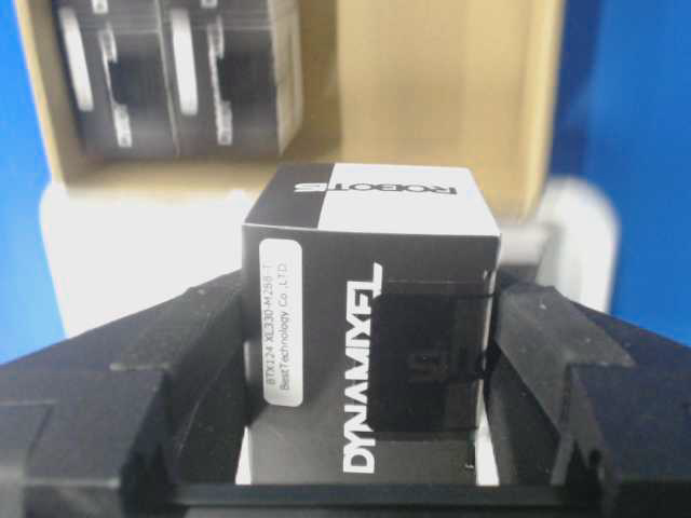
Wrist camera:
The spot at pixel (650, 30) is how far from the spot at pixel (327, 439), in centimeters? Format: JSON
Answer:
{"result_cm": 26.8}
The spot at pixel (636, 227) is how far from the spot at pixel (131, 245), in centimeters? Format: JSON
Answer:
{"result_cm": 27.3}
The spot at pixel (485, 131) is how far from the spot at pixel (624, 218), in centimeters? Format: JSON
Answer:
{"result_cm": 8.3}
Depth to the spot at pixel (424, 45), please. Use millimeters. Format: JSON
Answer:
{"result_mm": 341}
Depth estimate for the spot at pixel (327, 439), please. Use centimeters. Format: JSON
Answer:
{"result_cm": 14.0}
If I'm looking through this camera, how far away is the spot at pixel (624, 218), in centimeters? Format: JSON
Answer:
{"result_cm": 35.3}
